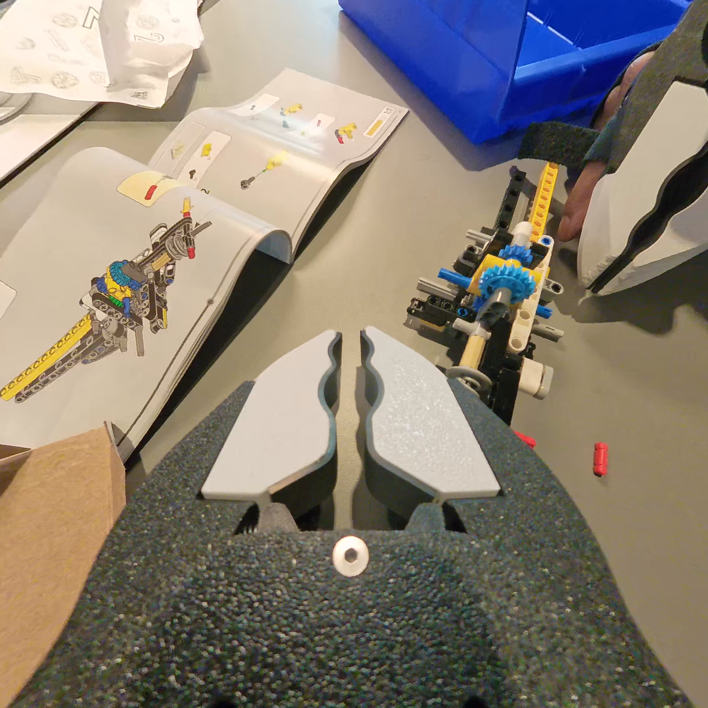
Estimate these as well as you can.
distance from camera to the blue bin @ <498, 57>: 19 cm
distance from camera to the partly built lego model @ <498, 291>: 12 cm
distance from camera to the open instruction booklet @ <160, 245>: 16 cm
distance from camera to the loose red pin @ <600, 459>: 15 cm
